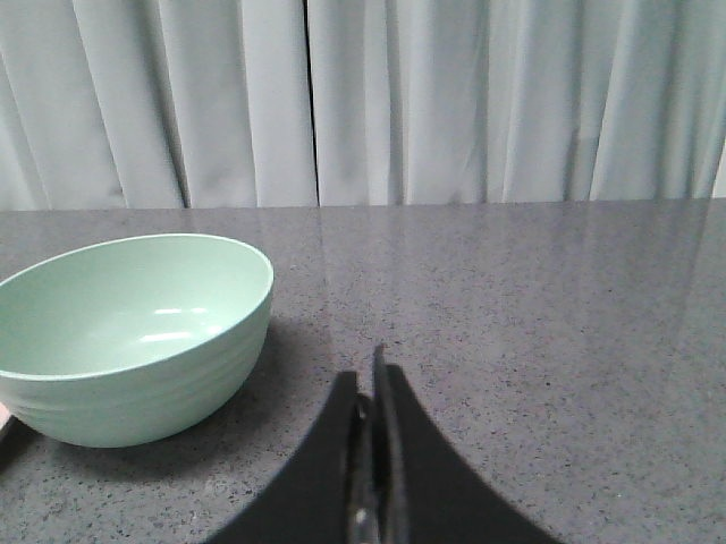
what depth is the green bowl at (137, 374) at
(in centimetres) A rough figure will do. Spell it out. -> Thirty-one centimetres
I'm aiming for the green bowl: left or right from here? -> Left
